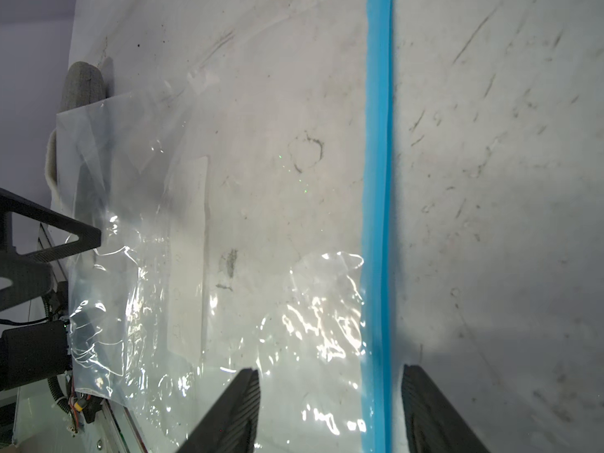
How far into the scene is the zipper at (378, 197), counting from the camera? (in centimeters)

~11.9 cm

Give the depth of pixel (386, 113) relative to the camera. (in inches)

~4.6 in

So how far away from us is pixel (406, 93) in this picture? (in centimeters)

~11.2 cm

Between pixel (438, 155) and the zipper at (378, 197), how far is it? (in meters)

~0.029 m

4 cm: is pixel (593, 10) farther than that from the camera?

yes

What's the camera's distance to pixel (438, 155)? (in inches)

~4.1 in

